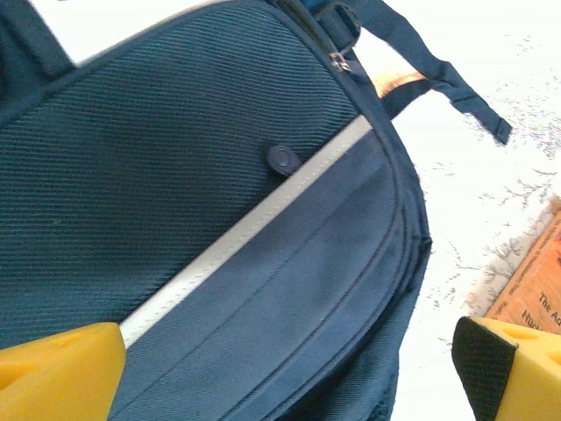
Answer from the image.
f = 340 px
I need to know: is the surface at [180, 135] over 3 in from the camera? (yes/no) yes
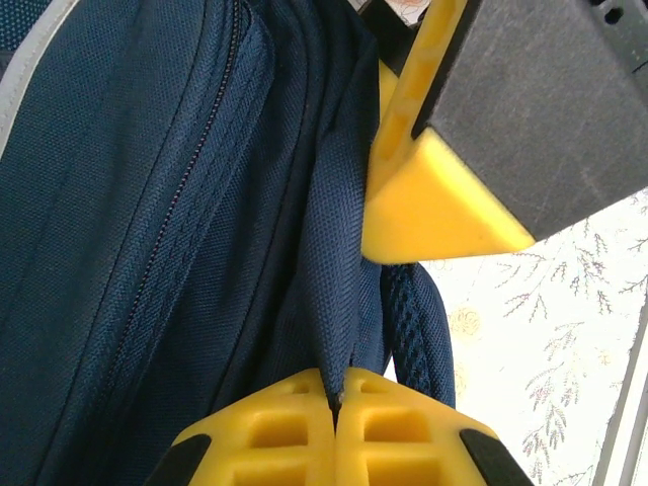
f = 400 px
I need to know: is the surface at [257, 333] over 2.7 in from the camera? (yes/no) yes
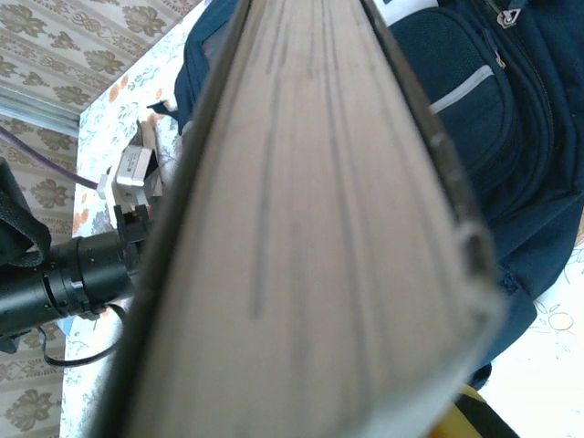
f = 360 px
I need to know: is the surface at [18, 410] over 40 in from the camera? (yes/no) no
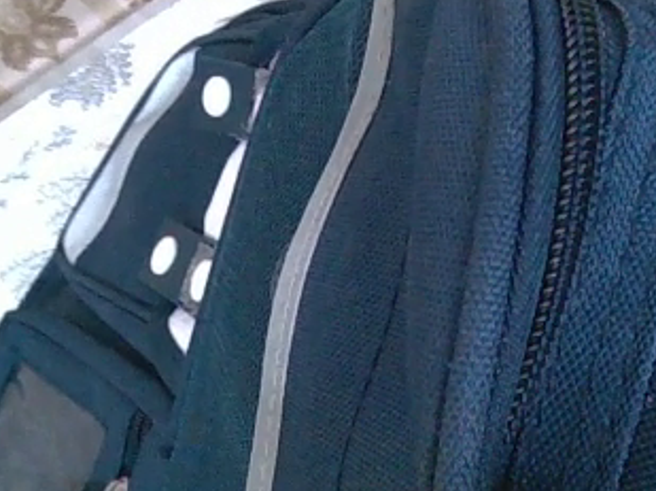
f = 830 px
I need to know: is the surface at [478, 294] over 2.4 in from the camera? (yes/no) yes
